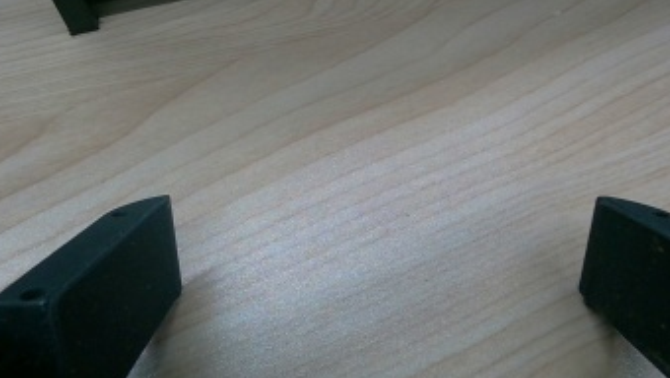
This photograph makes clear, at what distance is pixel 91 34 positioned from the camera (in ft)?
0.64

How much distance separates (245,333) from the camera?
0.391 ft

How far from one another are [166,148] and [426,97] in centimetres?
10.3

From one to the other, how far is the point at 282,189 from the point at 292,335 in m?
0.05

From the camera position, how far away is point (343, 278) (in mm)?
129

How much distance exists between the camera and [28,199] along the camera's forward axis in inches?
5.52

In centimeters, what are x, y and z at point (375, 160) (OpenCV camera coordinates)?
(1.5, -1.0, 15.5)

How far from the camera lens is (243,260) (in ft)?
0.43

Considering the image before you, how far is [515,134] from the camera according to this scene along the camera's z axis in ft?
0.54

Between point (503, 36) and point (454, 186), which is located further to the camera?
point (503, 36)

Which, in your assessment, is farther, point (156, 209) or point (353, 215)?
point (353, 215)

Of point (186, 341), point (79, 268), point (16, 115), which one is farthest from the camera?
point (16, 115)

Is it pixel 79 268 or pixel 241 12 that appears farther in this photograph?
pixel 241 12

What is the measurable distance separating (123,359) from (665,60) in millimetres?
238

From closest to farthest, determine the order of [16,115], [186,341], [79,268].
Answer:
[79,268] < [186,341] < [16,115]

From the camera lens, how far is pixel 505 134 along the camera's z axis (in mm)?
163

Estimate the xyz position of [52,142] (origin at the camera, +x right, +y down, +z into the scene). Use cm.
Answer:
(-10.3, -1.7, 15.5)

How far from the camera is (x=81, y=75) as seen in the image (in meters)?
0.18

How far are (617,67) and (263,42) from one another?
161mm

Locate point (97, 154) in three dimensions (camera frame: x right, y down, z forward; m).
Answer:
(-0.085, -0.012, 0.153)

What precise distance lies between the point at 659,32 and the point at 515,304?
172 mm

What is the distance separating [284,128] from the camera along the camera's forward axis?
6.41 inches

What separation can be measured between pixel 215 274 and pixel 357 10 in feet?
0.49
